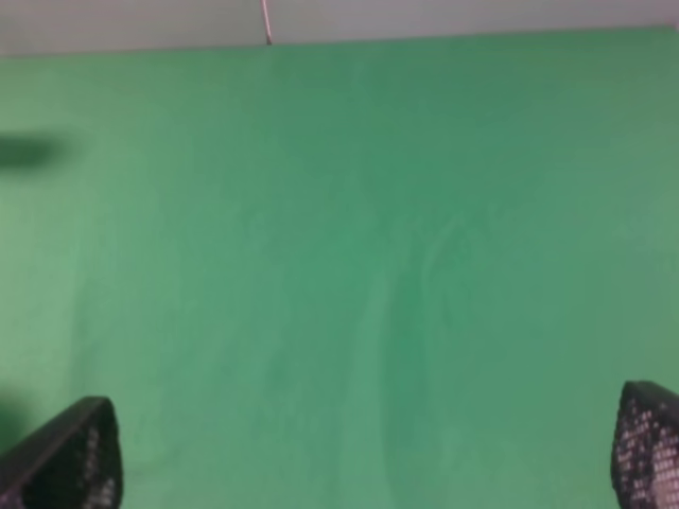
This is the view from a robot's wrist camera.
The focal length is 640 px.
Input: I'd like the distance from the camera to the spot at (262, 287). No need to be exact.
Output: 44 cm
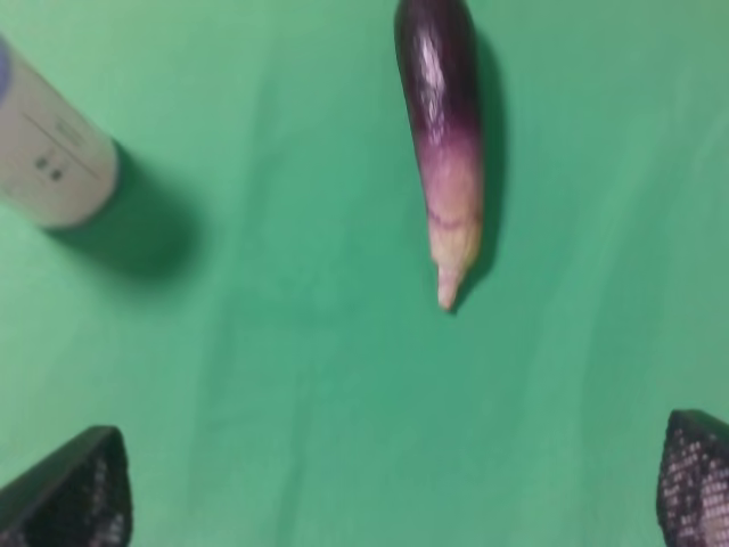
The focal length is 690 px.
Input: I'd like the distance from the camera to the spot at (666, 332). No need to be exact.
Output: 33 cm
